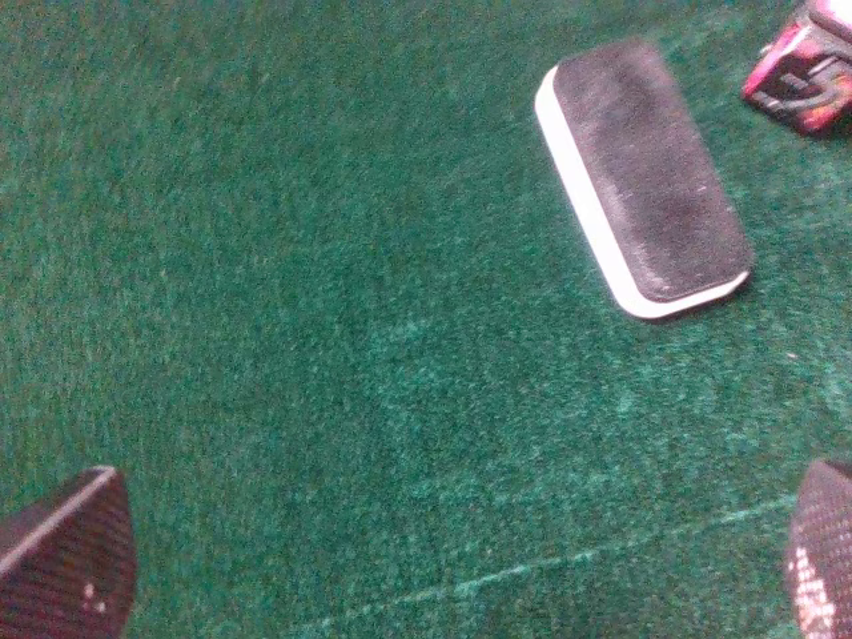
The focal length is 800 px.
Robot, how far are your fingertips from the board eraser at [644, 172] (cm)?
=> Around 27.6 cm to the board eraser at [644, 172].
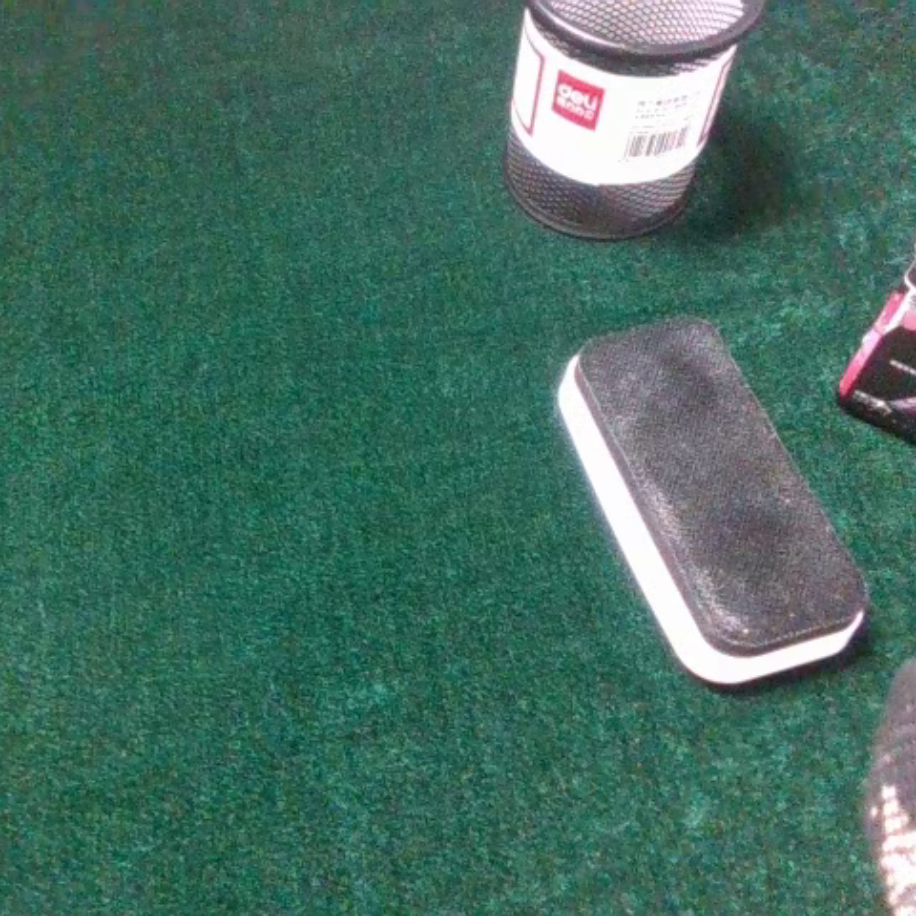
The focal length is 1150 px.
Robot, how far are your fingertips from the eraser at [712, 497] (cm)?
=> Around 28.0 cm to the eraser at [712, 497].
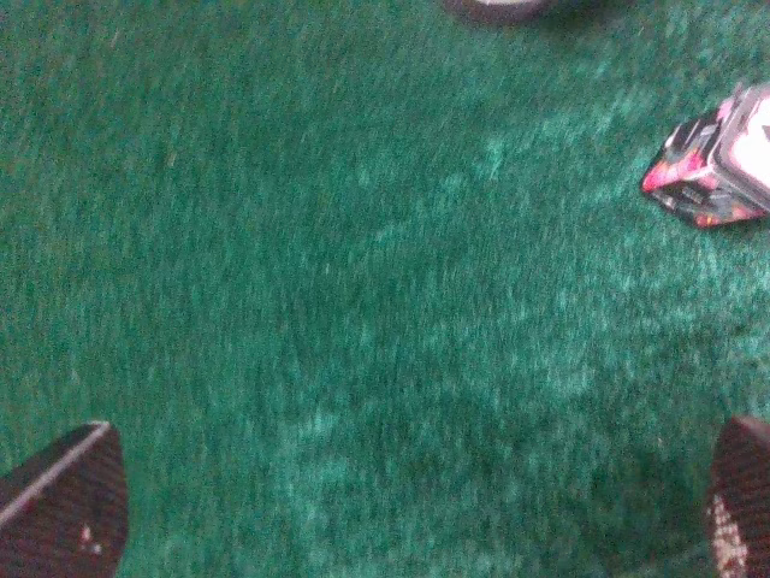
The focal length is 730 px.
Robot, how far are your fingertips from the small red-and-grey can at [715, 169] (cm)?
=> Around 25.7 cm to the small red-and-grey can at [715, 169].
